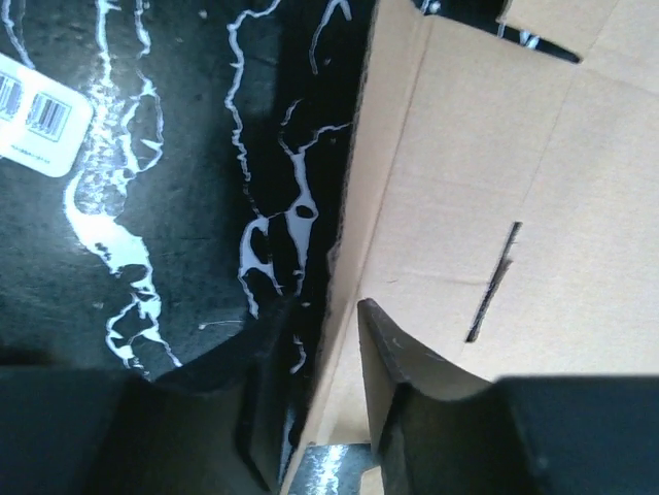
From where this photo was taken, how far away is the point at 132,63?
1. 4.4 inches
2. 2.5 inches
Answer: 1
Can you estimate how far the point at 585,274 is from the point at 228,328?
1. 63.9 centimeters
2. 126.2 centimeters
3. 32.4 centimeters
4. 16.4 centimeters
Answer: 4
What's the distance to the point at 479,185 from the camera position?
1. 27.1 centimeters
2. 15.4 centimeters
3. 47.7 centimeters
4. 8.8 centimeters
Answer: 2
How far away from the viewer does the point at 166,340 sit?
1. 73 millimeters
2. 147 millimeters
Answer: 2
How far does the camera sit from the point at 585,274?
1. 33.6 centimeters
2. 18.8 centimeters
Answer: 2
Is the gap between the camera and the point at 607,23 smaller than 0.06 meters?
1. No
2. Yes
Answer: 1
